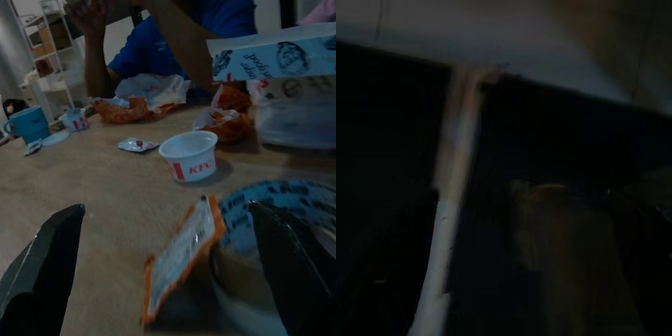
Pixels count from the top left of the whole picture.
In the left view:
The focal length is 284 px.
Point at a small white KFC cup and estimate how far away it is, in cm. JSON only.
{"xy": [189, 155], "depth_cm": 30.7}
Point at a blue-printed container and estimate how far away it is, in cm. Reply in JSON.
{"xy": [239, 218], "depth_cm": 18.5}
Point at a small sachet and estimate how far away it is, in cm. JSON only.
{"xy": [179, 261], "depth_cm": 17.5}
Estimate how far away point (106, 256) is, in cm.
25.0
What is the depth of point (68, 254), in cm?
8.7
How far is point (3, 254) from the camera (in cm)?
30.1
